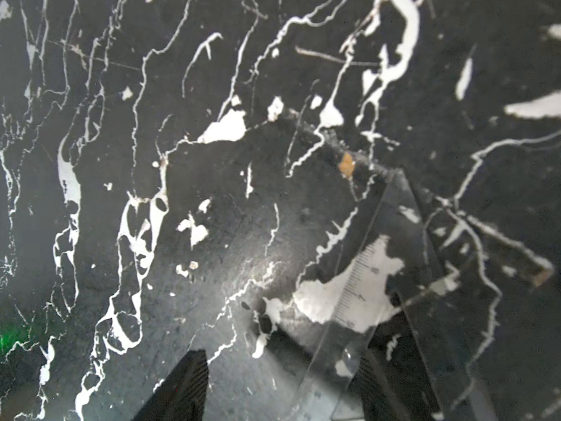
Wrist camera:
Please tell me the depth of pixel (516, 395) as seen from the camera. Answer in a sentence.
=> I'd estimate 8.4 centimetres.
Please tell me the depth of pixel (19, 320) as seen from the camera. Answer in a sentence.
=> I'd estimate 18.1 centimetres.
Please tell me the depth of pixel (406, 28) as seen from the camera. Answer in a sentence.
=> I'd estimate 8.6 centimetres.
